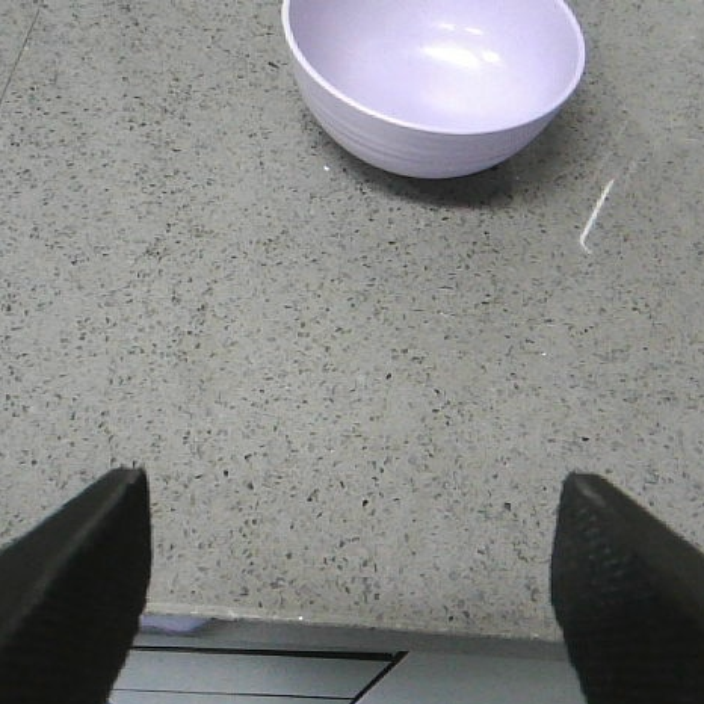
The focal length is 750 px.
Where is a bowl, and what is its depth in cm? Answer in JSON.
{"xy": [434, 77], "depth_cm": 38.3}
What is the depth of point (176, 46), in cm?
39.5
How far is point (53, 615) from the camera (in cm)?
8.4
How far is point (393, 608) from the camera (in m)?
0.257
